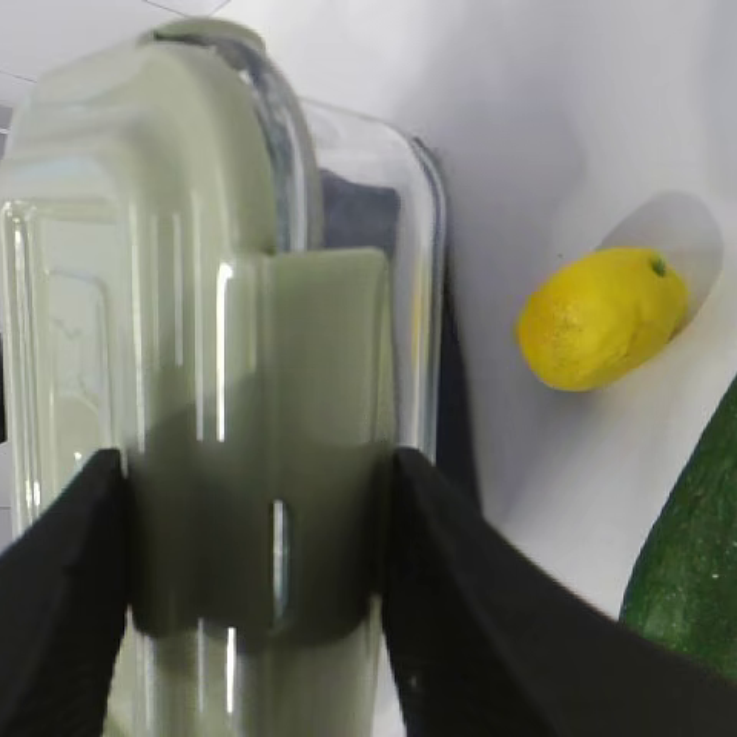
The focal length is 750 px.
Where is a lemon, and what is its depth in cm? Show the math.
Position in the image: (604, 315)
Opposite edges: (568, 264), (634, 368)
Apparent size = sqrt((634 - 568)^2 + (368 - 264)^2) = 123 px
Real size: about 4.5 cm
Distance from the camera = focal length * real size / apparent size = 750 * 4.5 / 123 = 27.4 cm
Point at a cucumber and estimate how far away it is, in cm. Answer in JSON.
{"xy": [685, 599], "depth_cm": 23.2}
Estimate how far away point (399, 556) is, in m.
0.10
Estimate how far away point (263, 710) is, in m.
0.10
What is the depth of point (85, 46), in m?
1.05
